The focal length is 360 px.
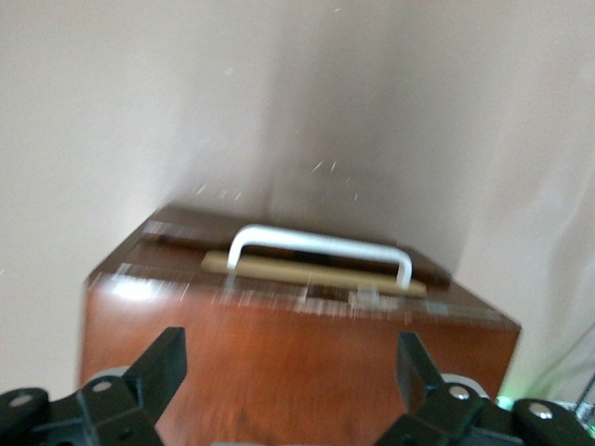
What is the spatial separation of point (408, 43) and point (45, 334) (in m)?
0.573

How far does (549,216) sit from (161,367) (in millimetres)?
586

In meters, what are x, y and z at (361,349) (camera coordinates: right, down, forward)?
(0.047, 0.096, 0.280)

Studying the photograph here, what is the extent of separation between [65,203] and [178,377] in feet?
1.195

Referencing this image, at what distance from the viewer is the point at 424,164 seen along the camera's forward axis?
0.477 m

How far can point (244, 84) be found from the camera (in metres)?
0.413

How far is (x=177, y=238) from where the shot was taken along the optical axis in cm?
32.0

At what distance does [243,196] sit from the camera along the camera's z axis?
0.444 metres

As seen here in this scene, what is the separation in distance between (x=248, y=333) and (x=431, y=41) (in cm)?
40.6

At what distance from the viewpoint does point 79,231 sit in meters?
0.421

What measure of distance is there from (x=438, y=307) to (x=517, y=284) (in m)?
0.332

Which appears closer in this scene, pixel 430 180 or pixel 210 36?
pixel 210 36

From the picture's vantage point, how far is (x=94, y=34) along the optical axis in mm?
376

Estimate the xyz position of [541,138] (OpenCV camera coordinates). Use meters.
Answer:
(0.336, -0.123, 0.497)

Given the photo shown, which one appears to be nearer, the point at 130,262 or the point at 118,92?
the point at 130,262

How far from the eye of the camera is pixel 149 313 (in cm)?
24.3

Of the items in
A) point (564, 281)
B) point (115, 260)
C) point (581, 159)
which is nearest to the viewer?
point (115, 260)

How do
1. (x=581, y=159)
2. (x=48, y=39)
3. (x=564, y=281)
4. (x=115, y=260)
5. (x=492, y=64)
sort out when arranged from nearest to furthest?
(x=115, y=260) → (x=48, y=39) → (x=492, y=64) → (x=581, y=159) → (x=564, y=281)

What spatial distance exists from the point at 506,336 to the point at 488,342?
17 millimetres

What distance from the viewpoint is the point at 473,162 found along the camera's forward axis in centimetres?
48.8

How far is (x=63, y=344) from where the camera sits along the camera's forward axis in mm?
450

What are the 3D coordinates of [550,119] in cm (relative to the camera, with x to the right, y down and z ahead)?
(34.5, -14.9, 49.2)
